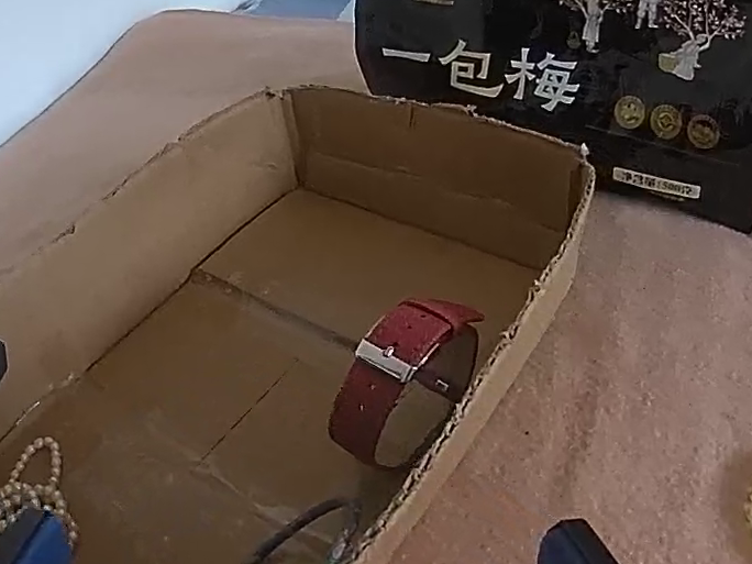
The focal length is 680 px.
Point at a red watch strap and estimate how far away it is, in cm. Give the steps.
Position in the image: (404, 339)
Opposite edges: (339, 445), (443, 300)
Span in pixels = √((443 − 339)² + (445 − 300)²) = 178 px
Physical span ≈ 5.4 cm
Depth = focal length × physical span ÷ span in pixels = 680 × 5.4 ÷ 178 = 20.6 cm
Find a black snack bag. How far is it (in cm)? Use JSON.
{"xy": [630, 32], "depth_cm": 27.5}
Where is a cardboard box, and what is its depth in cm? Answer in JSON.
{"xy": [184, 334], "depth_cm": 29.4}
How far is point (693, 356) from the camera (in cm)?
24.0
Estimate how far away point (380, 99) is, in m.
0.296
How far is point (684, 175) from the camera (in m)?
0.286
